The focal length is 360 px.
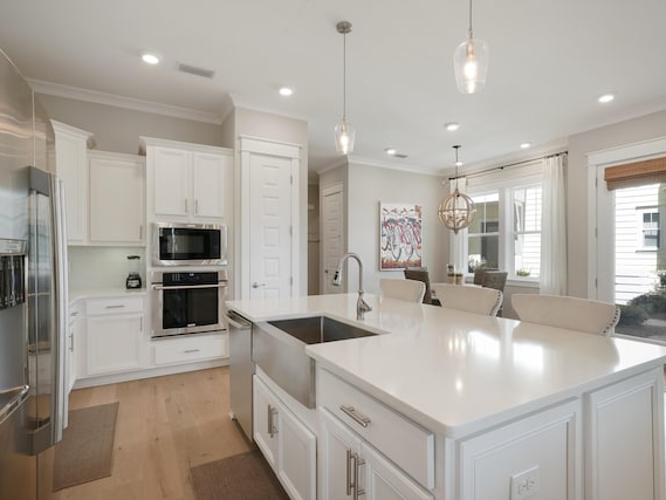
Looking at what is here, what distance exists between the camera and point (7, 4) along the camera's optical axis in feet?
7.87

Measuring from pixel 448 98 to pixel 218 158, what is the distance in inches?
99.7

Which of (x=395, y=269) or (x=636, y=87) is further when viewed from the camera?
(x=395, y=269)

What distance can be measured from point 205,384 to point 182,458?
1.24 m

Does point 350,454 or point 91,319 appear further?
point 91,319

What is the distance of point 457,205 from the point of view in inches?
210

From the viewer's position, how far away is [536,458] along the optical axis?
947 millimetres

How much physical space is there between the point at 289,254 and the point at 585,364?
329 cm

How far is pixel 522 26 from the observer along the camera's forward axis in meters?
2.50

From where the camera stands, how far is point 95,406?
2.92 meters

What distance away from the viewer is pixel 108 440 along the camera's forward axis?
2.40 meters

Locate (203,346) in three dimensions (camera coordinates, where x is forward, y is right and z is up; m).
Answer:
(3.72, -1.34, -0.99)

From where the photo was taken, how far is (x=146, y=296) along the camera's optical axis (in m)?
3.49

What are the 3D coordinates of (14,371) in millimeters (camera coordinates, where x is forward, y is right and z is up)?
(1018, -883, -338)

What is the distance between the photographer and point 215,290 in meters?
3.74

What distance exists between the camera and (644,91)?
3490 millimetres

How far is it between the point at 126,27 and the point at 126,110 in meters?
1.48

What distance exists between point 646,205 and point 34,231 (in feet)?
17.4

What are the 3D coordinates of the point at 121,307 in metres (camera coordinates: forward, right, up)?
(3.40, -1.98, -0.54)

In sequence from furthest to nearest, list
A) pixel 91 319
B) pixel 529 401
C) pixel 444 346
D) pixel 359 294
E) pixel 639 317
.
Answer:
1. pixel 639 317
2. pixel 91 319
3. pixel 359 294
4. pixel 444 346
5. pixel 529 401

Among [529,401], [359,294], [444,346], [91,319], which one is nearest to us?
[529,401]

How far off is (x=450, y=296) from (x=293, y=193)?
2369mm

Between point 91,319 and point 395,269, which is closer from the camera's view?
point 91,319
